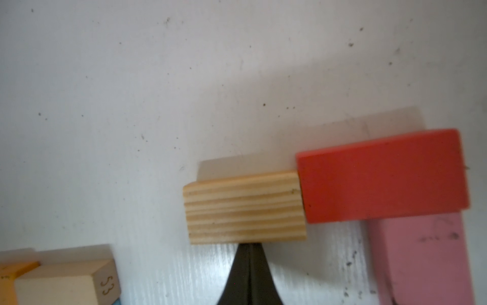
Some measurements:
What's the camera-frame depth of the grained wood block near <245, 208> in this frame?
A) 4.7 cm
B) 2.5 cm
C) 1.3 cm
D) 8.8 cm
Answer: D
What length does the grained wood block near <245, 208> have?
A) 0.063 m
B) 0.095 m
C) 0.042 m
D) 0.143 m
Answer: A
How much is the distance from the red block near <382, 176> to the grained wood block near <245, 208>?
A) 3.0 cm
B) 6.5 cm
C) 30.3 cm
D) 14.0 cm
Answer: B
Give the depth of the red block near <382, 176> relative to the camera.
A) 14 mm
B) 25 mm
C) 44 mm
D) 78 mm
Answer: D
